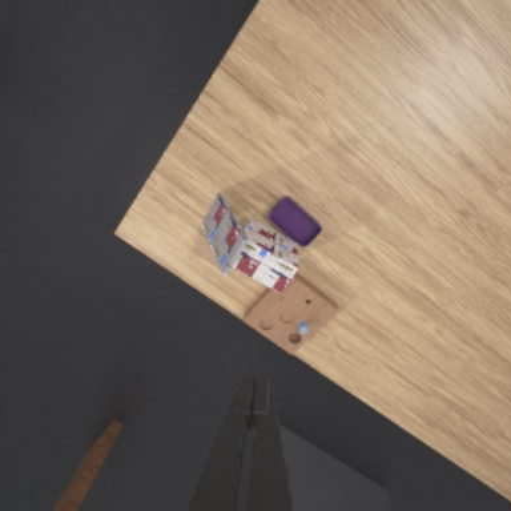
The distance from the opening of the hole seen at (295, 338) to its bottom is 0.014 m.
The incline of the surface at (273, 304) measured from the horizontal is 1 deg.
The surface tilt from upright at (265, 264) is 90 deg.
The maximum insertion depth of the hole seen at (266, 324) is 0.006 m.
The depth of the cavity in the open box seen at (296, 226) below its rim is 0.017 m.
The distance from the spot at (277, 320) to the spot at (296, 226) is 0.175 m.
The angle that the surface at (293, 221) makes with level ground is 0 deg.
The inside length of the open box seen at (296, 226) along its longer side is 0.080 m.
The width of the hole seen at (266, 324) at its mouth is 0.025 m.
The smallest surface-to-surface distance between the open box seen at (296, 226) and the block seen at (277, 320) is 0.049 m.
